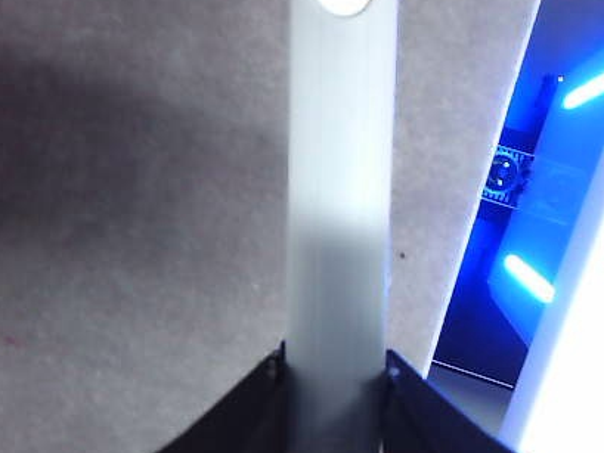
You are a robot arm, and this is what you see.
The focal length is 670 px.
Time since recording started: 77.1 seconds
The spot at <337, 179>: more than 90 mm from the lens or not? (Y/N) Y.
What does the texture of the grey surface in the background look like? It looks mottled and slightly grainy, with a small dark speck on it.
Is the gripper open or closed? Partly open, with something between its jaws
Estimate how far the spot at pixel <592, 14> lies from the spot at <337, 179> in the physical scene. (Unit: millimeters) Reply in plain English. The distance is about 890 mm.
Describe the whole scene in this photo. A long, pale grey bar runs down the middle of the view, with dark gripper parts on either side of its lower end. Behind it is a greyish surface. On the right is a bright blue area with two glowing light strips and a round lens-like part, next to a very bright white edge.
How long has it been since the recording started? It has been 77.1 seconds since the recording started.
